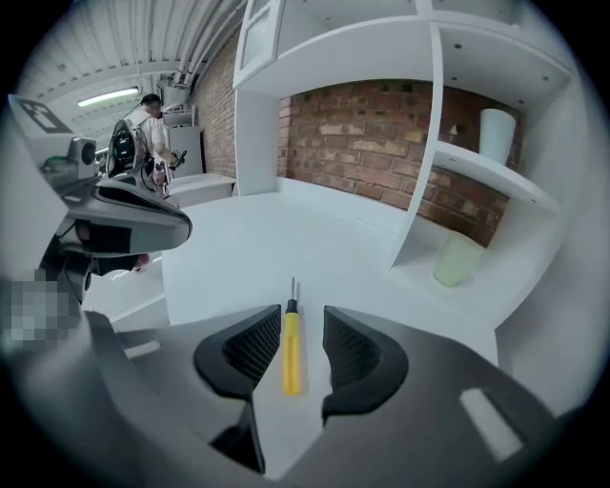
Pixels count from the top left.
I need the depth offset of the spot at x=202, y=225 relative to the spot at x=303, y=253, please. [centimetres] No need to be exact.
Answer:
Around 8 cm.
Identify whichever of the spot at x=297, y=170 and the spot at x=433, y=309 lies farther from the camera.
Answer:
The spot at x=297, y=170.
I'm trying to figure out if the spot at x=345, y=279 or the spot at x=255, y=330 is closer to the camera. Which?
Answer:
The spot at x=255, y=330.
